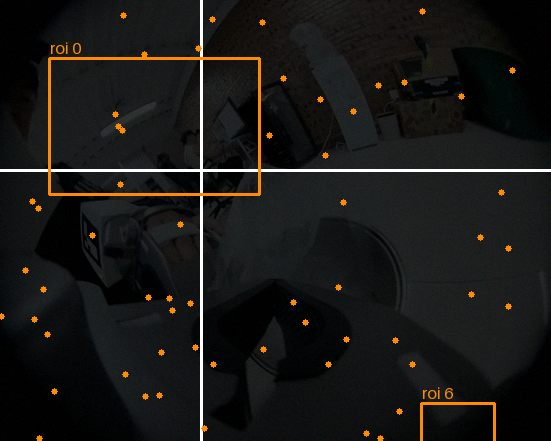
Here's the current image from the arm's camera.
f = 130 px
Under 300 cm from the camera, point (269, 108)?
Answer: yes
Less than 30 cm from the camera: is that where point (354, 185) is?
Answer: no
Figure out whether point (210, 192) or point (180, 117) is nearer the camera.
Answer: point (210, 192)
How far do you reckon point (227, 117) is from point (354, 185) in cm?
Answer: 176 cm
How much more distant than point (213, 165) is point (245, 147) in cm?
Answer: 28 cm
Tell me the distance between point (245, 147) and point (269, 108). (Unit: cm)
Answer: 67 cm
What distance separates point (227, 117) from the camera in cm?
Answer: 144 cm
